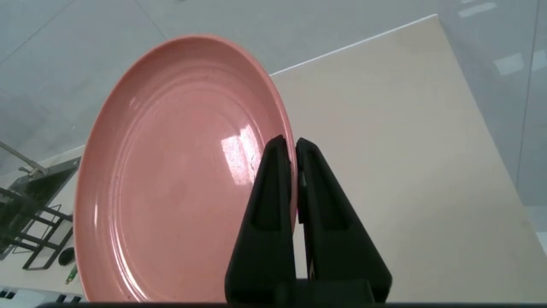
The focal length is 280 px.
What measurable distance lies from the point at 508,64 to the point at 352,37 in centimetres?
36.3

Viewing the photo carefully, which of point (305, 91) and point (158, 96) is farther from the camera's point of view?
point (305, 91)

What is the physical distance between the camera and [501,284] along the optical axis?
0.802 feet

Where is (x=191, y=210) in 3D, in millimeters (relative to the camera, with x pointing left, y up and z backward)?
(44, -31, -156)

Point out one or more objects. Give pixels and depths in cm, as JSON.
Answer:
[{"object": "plate", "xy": [180, 162], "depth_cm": 16.6}]

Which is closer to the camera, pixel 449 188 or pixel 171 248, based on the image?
pixel 171 248

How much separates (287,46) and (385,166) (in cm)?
45.5

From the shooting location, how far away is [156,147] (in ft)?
0.577

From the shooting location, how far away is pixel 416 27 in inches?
22.05

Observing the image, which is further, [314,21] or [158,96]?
[314,21]

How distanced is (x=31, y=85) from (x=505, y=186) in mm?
1339

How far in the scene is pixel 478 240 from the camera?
0.274 metres

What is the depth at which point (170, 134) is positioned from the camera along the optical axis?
0.172 m

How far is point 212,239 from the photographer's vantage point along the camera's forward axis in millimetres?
146

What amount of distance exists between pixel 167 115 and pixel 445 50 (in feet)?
1.649

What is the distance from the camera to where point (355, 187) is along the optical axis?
388 mm

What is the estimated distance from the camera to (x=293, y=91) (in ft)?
2.110

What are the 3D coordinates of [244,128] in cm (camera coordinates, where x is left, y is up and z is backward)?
(1.3, 1.4, -14.6)
